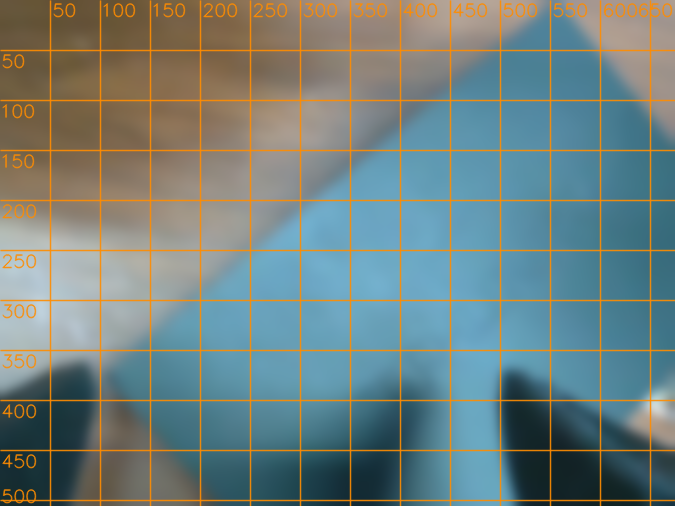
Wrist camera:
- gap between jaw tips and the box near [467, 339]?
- roughly 2.1 inches
